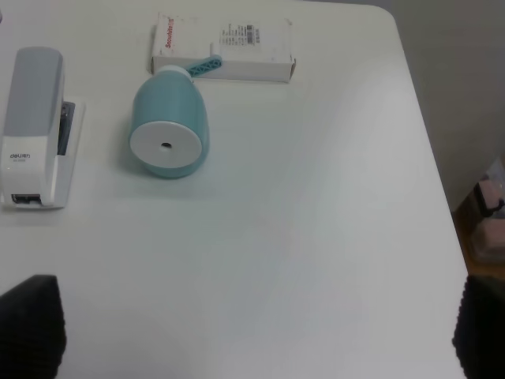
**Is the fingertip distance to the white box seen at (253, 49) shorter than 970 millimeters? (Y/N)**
Y

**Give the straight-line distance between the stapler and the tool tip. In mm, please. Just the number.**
339

